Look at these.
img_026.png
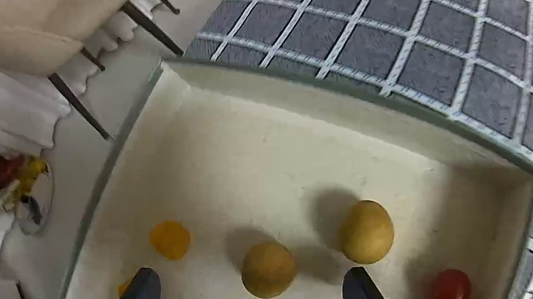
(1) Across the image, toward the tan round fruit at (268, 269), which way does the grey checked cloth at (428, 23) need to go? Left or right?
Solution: left
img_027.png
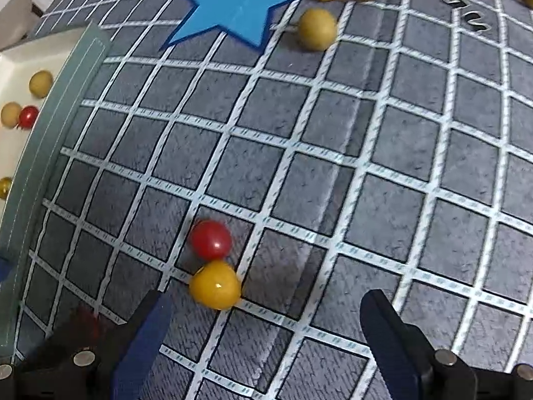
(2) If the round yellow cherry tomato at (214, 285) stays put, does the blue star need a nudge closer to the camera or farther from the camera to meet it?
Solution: closer
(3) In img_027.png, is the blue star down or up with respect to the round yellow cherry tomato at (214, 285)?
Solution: up
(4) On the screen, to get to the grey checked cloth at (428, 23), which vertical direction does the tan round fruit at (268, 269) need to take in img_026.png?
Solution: up
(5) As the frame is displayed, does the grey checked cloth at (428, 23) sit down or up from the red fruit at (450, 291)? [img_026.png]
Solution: up
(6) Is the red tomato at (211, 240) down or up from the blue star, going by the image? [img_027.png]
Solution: down
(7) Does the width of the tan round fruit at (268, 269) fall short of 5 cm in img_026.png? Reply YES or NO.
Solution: YES.
